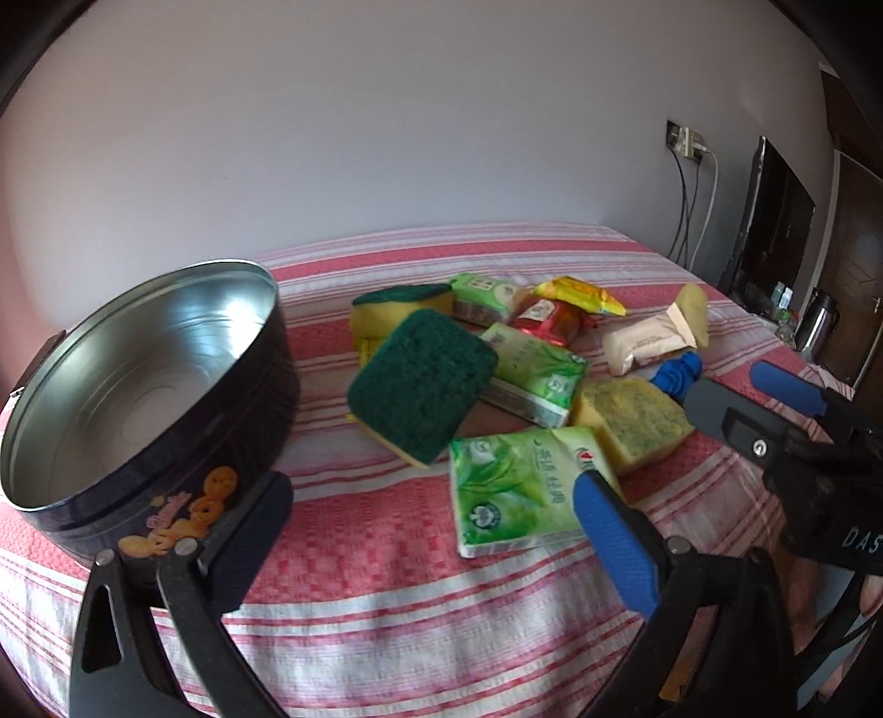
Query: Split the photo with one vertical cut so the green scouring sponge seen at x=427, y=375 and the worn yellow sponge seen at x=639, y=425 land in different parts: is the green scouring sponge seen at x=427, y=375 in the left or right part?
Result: left
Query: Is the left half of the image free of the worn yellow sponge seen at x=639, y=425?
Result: yes
